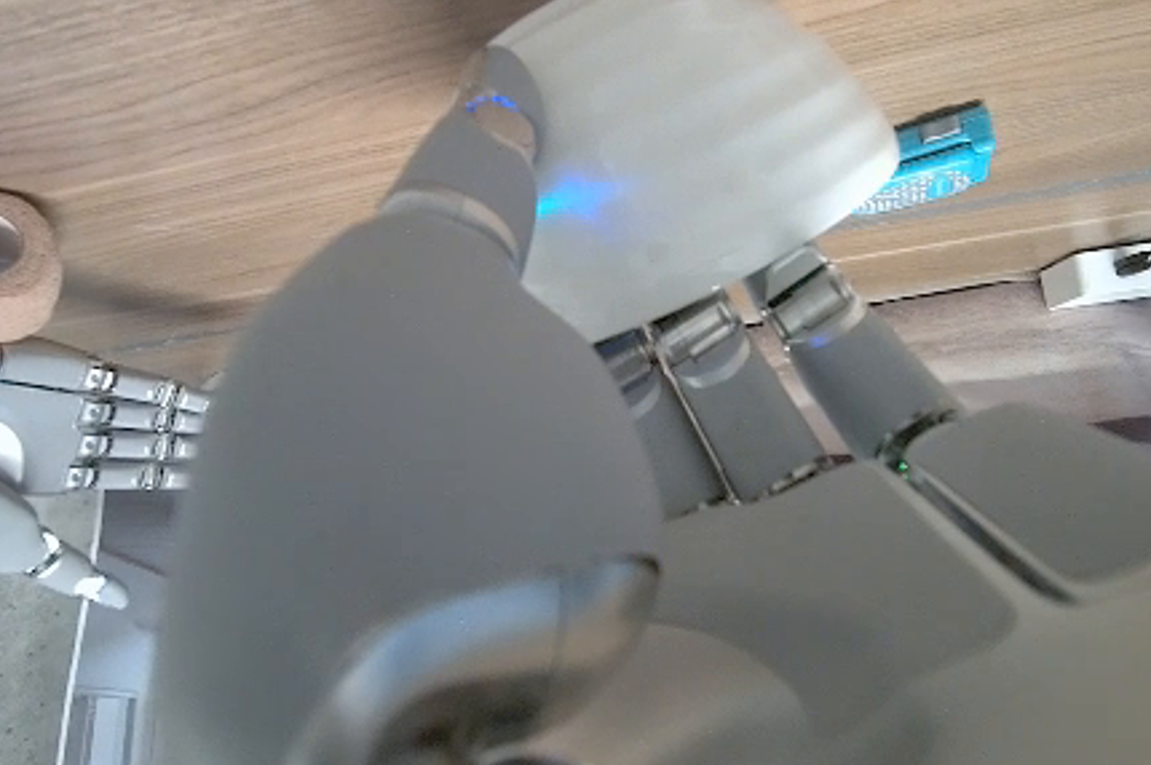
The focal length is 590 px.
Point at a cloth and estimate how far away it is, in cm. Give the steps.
Location: (946, 143)
Endpoints: (909, 124), (932, 198)
Size in the image = √((932 − 909)² + (198 − 124)²) = 77 px
Physical size ≈ 4.1 cm
Distance = focal length × physical size ÷ size in the image = 590 × 4.1 ÷ 77 = 31.4 cm
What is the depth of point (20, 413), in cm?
34.8
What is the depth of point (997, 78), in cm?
29.9
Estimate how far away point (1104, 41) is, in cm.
27.7
